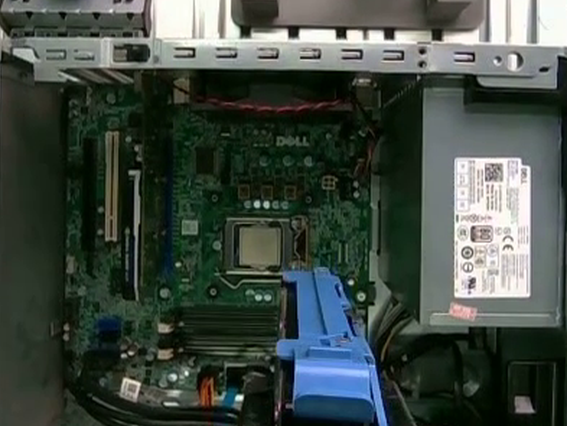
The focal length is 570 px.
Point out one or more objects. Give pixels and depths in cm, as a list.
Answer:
- motherboard [247, 214]: 45.4 cm
- rail [328, 393]: 12.0 cm
- grey power-supply box [484, 214]: 31.4 cm

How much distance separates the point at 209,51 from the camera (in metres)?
0.29

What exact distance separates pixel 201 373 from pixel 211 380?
10 mm

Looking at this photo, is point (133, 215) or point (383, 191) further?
point (383, 191)

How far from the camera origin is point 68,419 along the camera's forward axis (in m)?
0.46

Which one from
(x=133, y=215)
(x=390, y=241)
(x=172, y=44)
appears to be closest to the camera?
(x=172, y=44)

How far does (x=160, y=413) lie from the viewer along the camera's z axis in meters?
0.40

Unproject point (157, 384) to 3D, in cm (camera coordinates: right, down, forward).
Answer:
(-9.9, 13.5, 46.0)

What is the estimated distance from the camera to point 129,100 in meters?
0.45

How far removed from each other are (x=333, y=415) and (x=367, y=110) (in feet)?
1.16

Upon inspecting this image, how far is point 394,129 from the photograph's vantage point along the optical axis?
0.40 meters

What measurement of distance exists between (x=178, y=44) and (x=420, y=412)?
1.125 feet

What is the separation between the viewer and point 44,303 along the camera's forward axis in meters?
0.43

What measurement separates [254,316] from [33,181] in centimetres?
19.3

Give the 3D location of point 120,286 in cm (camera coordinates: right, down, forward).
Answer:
(-12.9, 5.8, 45.8)

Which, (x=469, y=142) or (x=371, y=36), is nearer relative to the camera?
(x=469, y=142)

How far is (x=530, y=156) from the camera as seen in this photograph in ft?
1.02

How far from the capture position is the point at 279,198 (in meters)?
0.45
